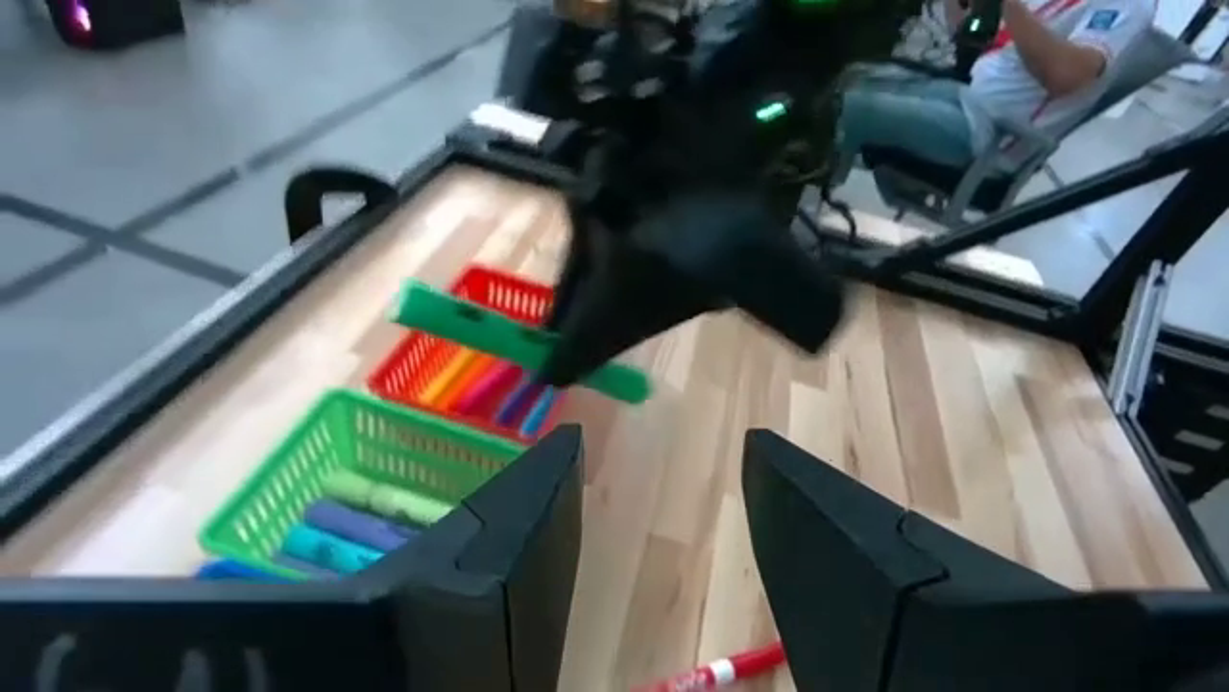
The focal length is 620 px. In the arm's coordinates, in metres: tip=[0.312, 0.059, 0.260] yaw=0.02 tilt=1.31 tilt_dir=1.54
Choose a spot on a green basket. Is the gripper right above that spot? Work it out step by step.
Green basket: pixel (411, 450)
Where the gripper would land: below the image
Error right in the image ≈ -0.099 m
Error up in the image ≈ 0.191 m
Image right, in the arm's axes = (cos(yaw), sin(yaw)) = (cos(0.02), sin(0.02)) = (1.000, 0.020)
Image up, in the arm's axes = (-sin(yaw), cos(yaw)) = (-0.020, 1.000)
Move = error right * image right + error up * image up = -0.099 * (1.000, 0.020) + 0.191 * (-0.020, 1.000) = (-0.103, 0.189) m
Target = tip + move = (0.312, 0.059) + (-0.103, 0.189) = (0.209, 0.248) m
Distance to move = sqrt((-0.103)^2 + 0.189^2) = 0.215 m
Lined up (within 0.02 m)? 0.215 >= 0.02, so no
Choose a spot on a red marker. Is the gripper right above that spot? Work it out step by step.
Red marker: pixel (749, 664)
Where the gripper would land: below the image
Error right in the image ≈ 0.106 m
Error up in the image ≈ 0.101 m
Image right, in the arm's axes = (cos(yaw), sin(yaw)) = (cos(0.02), sin(0.02)) = (1.000, 0.020)
Image up, in the arm's axes = (-sin(yaw), cos(yaw)) = (-0.020, 1.000)
Move = error right * image right + error up * image up = 0.106 * (1.000, 0.020) + 0.101 * (-0.020, 1.000) = (0.104, 0.103) m
Target = tip + move = (0.312, 0.059) + (0.104, 0.103) = (0.416, 0.162) m
Distance to move = sqrt(0.104^2 + 0.103^2) = 0.146 m
Lined up (within 0.02 m)? 0.146 >= 0.02, so no
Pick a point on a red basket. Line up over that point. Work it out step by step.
Red basket: pixel (502, 291)
Where the gripper would land: below the image
Error right in the image ≈ -0.070 m
Error up in the image ≈ 0.343 m
Image right, in the arm's axes = (cos(yaw), sin(yaw)) = (cos(0.02), sin(0.02)) = (1.000, 0.020)
Image up, in the arm's axes = (-sin(yaw), cos(yaw)) = (-0.020, 1.000)
Move = error right * image right + error up * image up = -0.070 * (1.000, 0.020) + 0.343 * (-0.020, 1.000) = (-0.077, 0.342) m
Target = tip + move = (0.312, 0.059) + (-0.077, 0.342) = (0.235, 0.401) m
Distance to move = sqrt((-0.077)^2 + 0.342^2) = 0.351 m
Already lined up (within 0.02 m)? 0.351 >= 0.02, so no
